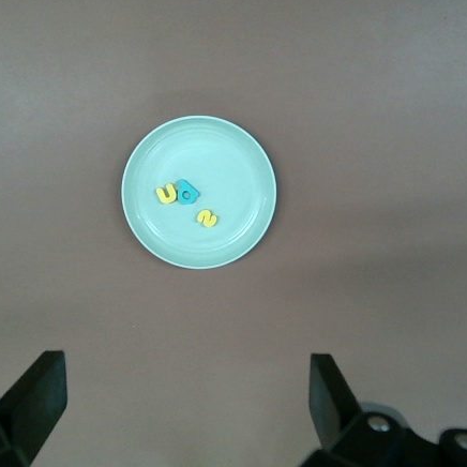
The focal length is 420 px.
Is the blue plate small enough across to fit a 0.4 metres opening? yes
What's the distance from my viewpoint to the blue plate? 0.540 metres
